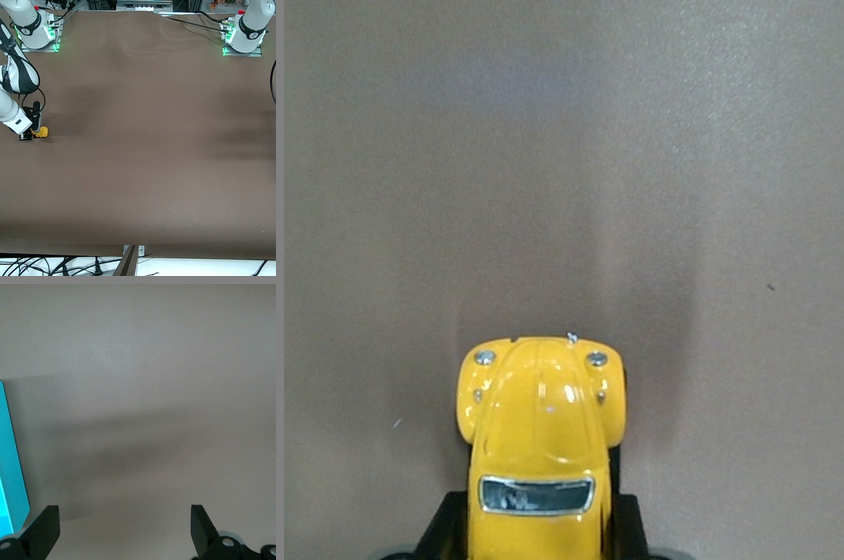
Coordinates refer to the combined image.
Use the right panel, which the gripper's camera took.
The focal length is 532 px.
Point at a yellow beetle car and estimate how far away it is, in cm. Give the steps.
Pixel: (538, 493)
Opposite edges: (469, 495), (610, 495)
Size in pixels = 610 - 469 = 141 px
True size ≈ 3.6 cm
Depth = focal length * true size / size in pixels = 532 * 3.6 / 141 = 13.6 cm
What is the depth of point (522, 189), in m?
0.156
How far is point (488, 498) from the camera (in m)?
0.130
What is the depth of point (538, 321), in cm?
16.0
